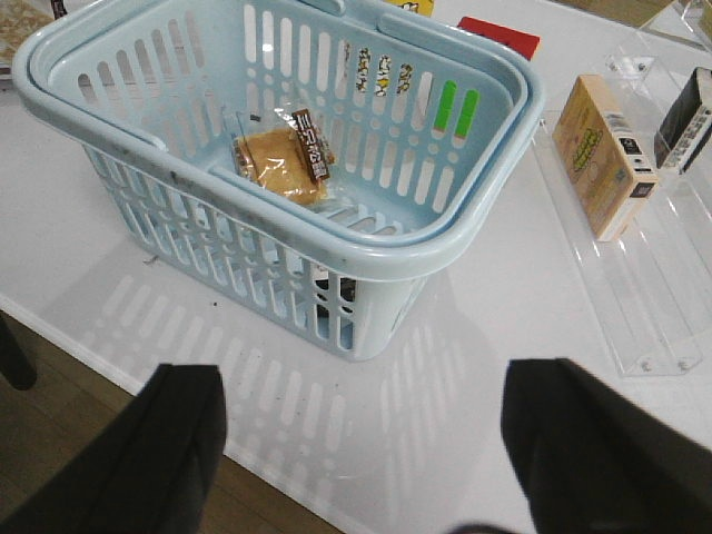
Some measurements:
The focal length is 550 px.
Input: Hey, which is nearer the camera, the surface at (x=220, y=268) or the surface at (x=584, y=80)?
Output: The surface at (x=220, y=268) is nearer.
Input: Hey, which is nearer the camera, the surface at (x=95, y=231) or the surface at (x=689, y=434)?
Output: The surface at (x=689, y=434) is nearer.
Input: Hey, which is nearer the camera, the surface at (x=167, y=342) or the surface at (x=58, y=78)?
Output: The surface at (x=58, y=78) is nearer.
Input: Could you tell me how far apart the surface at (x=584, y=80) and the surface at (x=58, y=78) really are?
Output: Roughly 47.1 centimeters in a straight line.
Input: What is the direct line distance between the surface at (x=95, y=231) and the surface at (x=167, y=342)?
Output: Best guess: 14.0 centimeters.
